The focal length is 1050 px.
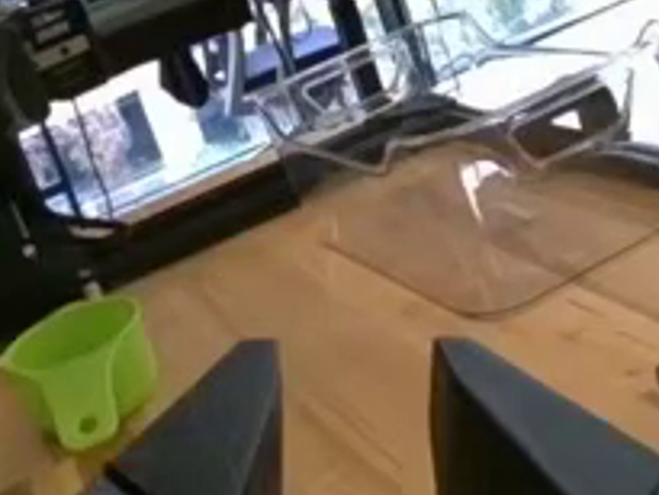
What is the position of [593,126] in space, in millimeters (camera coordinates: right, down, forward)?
(173, -81, 699)

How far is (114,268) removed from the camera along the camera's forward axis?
2.542 feet

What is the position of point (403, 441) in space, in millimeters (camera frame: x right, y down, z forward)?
(32, 85, 468)

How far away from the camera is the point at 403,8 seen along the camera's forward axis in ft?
9.199

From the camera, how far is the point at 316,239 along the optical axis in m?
0.729

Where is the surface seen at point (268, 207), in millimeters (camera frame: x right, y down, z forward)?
(-49, -32, 808)

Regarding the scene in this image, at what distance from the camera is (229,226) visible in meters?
0.799

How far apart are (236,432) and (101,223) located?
75.5 cm

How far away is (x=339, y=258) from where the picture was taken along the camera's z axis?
0.685 m

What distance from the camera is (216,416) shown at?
8.5 cm

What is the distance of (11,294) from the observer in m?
0.730

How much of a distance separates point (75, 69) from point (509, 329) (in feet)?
0.948

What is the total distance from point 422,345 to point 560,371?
0.277 feet

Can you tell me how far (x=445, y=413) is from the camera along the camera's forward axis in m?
0.098

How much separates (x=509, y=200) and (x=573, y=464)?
610 mm

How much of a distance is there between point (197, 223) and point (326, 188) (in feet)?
0.340

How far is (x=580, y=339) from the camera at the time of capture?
500mm
